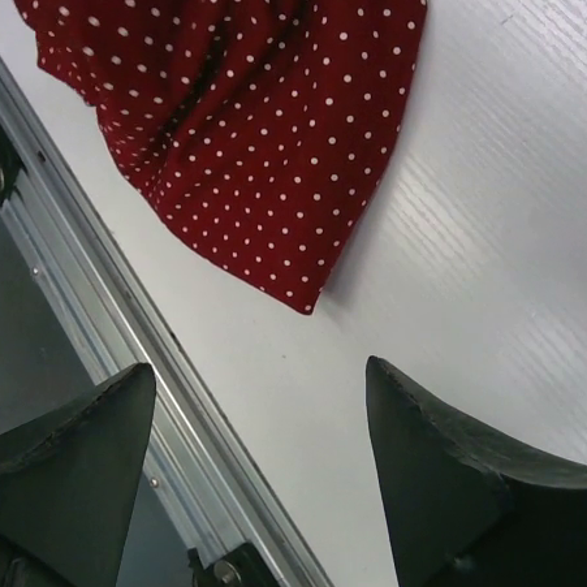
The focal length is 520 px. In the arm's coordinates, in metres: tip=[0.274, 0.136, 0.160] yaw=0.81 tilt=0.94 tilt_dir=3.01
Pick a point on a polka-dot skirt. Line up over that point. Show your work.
Polka-dot skirt: at (250, 106)
Where the gripper would land: (439, 307)
Offset right in the picture ≈ -0.096 m
Offset up in the picture ≈ 0.104 m
Picture right, in the arm's axes = (cos(yaw), sin(yaw)) = (cos(0.81), sin(0.81)) = (0.689, 0.724)
Picture up, in the arm's axes = (-sin(yaw), cos(yaw)) = (-0.724, 0.689)
Move = offset right · picture right + offset up · picture up = -0.096 · (0.689, 0.724) + 0.104 · (-0.724, 0.689) = (-0.141, 0.002) m
Goal = tip + move = (0.274, 0.136) + (-0.141, 0.002) = (0.133, 0.138) m
Distance to move = √((-0.141)² + 0.002²) = 0.141 m
Already lined up (within 0.02 m)? 0.141 ≥ 0.02, so no
